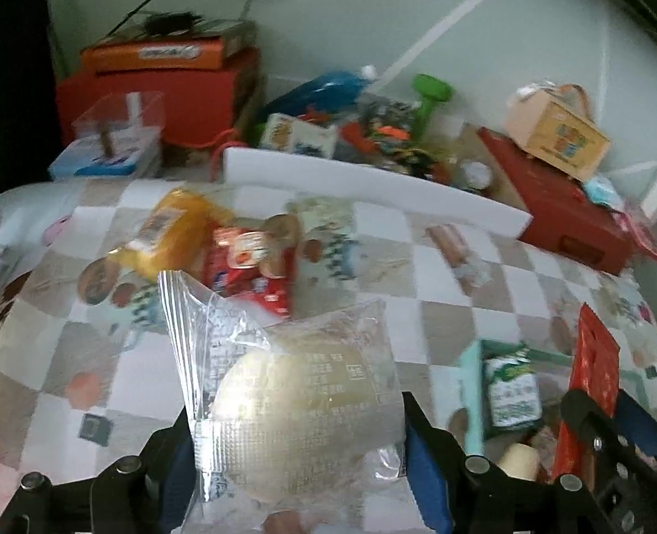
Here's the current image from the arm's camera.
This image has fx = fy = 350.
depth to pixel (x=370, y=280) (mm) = 317
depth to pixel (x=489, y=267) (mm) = 367
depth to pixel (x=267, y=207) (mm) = 340
